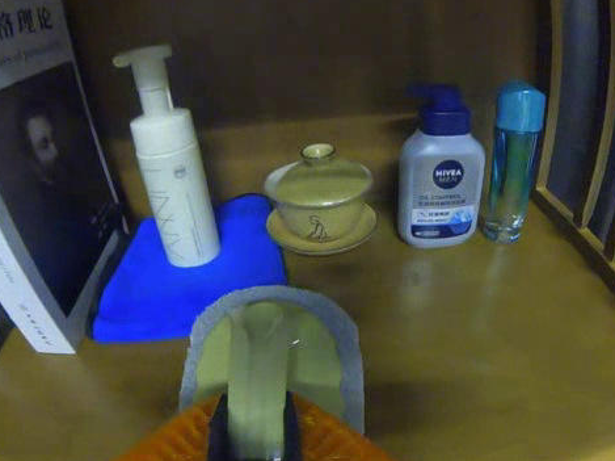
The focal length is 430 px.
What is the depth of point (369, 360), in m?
0.235
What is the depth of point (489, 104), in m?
0.333
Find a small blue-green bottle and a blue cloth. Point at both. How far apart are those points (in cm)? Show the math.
Small blue-green bottle: pixel (521, 103), depth ≈ 23.8 cm
Blue cloth: pixel (154, 300), depth ≈ 27.8 cm
Difference in the image plane ≈ 28.8 cm
Depth difference = 27.8 - 23.8 = 4.0 cm
Straight-line distance = √(difference in the image plane² + depth difference²) = √(28.8² + 4.0²) = 29.1 cm
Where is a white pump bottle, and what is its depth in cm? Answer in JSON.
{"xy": [165, 138], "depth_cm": 27.0}
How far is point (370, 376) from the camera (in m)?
0.225
